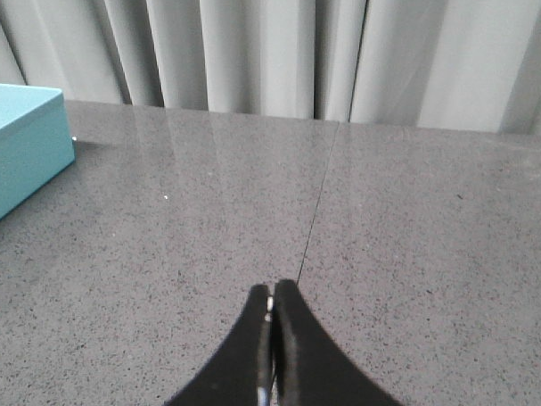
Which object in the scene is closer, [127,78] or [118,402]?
[118,402]

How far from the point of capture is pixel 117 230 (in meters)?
0.496

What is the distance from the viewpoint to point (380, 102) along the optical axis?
0.691 m

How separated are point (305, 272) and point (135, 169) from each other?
30.0 cm

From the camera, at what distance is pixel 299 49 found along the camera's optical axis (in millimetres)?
661

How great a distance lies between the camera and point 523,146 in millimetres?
632

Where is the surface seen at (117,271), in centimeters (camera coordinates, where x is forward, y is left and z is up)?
(44.4, 15.4, -6.9)

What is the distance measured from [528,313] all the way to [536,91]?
392 mm

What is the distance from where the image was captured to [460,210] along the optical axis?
0.515 meters

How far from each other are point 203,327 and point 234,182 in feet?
0.760

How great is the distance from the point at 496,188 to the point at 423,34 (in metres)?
0.250

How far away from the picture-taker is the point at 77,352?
14.50 inches

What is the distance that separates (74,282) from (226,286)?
150mm

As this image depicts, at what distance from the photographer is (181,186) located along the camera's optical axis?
567 millimetres

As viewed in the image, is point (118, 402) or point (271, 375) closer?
point (271, 375)

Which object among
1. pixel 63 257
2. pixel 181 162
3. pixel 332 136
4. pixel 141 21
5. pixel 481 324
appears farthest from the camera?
pixel 141 21

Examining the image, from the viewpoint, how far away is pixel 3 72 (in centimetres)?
80.7

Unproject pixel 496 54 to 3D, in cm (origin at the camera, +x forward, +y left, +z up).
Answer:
(61.4, -31.5, 20.6)

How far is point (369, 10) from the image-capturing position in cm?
61.6

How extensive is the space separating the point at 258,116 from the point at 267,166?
16.2cm

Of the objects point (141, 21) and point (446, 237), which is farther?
point (141, 21)

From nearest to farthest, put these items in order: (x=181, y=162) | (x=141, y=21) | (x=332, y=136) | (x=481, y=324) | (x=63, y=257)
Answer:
(x=481, y=324), (x=63, y=257), (x=181, y=162), (x=332, y=136), (x=141, y=21)

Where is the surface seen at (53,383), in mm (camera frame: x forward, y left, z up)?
(346, 169, -140)
